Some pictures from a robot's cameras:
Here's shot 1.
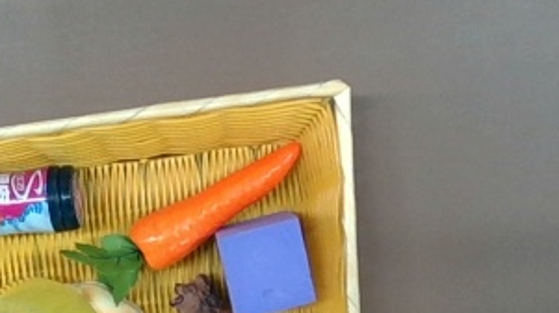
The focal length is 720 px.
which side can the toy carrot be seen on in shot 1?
left

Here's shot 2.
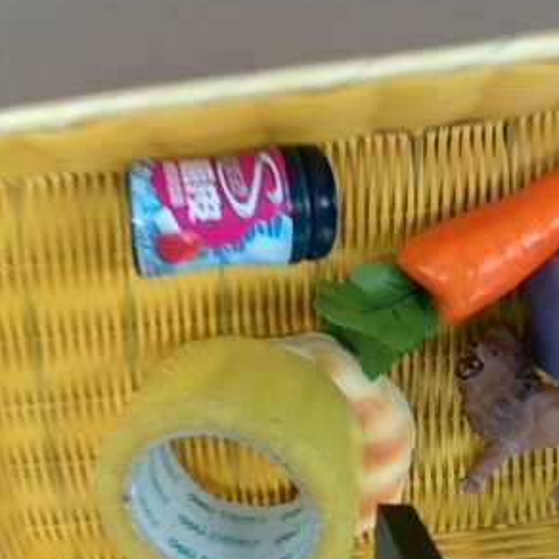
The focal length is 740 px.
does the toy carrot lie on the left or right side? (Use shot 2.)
right

